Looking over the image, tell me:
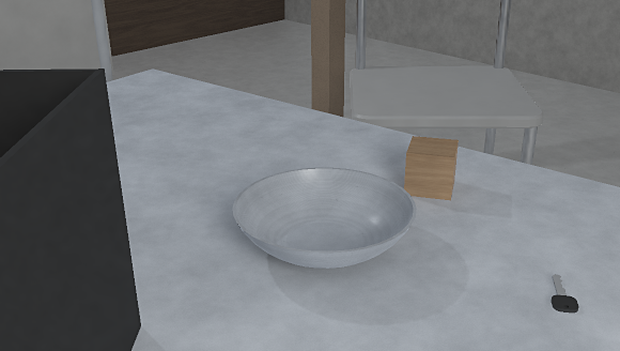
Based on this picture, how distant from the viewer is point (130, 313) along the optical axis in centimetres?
52.3

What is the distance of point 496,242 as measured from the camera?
67.4 cm

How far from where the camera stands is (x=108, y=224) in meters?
0.468

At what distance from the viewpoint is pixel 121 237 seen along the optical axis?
1.633 feet

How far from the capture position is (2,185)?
12.28 inches

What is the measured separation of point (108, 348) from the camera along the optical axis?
0.468m

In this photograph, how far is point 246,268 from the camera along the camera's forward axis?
0.632 m

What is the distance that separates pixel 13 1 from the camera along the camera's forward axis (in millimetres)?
1471

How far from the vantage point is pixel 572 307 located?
1.877 feet
